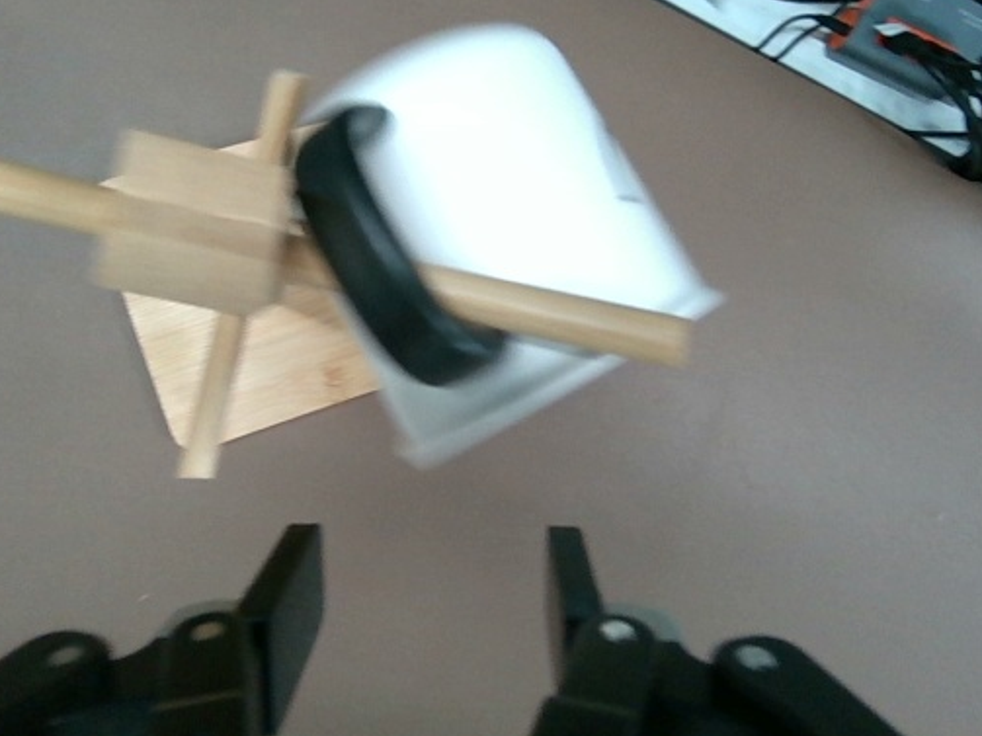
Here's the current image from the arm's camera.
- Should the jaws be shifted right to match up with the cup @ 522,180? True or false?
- true
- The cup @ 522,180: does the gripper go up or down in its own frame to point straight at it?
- up
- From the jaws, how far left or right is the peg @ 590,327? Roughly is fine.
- right by 3 centimeters
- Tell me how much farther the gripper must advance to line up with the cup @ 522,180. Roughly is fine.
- 1 centimeter
